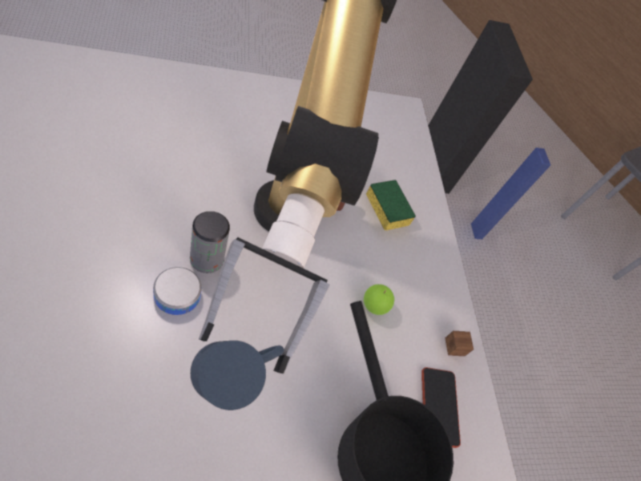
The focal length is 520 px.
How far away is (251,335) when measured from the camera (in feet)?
3.166

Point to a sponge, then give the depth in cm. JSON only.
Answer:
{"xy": [390, 204], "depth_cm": 117.3}

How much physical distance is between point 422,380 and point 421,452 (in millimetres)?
131

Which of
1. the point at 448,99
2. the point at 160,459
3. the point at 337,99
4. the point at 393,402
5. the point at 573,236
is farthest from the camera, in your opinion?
the point at 573,236

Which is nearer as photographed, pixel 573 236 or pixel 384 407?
pixel 384 407

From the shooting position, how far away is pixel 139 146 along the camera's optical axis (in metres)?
1.135

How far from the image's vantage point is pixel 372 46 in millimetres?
687

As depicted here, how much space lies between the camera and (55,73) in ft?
3.895

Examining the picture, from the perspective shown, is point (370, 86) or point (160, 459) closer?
point (160, 459)

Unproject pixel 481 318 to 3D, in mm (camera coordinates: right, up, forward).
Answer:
(681, -329, 2201)

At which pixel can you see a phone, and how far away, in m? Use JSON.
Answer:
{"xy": [442, 399], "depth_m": 0.982}

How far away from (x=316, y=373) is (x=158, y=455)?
29.7 centimetres

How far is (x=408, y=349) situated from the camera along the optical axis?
3.379 ft

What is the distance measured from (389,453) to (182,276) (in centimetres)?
48.4

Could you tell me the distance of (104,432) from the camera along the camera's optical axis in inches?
32.22

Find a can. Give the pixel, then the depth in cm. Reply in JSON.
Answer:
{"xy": [177, 290], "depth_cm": 93.9}

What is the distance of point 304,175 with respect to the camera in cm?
64.2

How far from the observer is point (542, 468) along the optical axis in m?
1.909

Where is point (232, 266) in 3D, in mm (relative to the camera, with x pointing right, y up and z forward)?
(-103, -30, 610)

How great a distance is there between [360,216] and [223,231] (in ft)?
1.209
